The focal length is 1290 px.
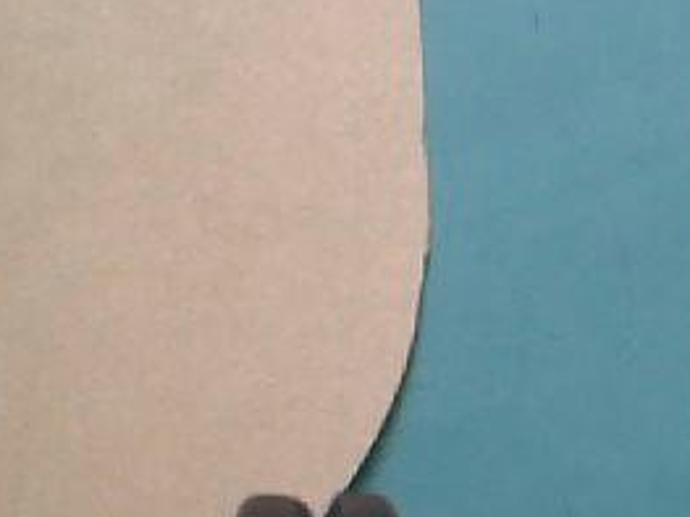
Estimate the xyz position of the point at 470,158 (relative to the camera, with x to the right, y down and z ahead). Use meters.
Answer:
(0.026, -0.021, 0.269)

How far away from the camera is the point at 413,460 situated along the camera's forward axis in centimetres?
23.6

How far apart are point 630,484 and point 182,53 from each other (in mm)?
129

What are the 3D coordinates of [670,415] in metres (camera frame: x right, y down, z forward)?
(0.059, 0.029, 0.241)

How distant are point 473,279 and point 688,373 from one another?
44 millimetres

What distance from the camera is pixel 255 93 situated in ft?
0.90

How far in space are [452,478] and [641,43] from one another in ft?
0.36

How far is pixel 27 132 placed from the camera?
0.27m

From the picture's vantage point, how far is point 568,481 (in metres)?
0.23

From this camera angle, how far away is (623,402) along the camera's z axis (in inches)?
9.54

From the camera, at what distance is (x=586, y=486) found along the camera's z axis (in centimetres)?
23.4

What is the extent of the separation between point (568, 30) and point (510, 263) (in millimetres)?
62

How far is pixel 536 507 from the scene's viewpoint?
0.763ft

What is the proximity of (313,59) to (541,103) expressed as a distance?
0.05m

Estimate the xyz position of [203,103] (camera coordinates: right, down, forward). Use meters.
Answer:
(-0.030, -0.033, 0.273)

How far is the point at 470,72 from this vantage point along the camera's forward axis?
28.0cm

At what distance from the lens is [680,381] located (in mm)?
244
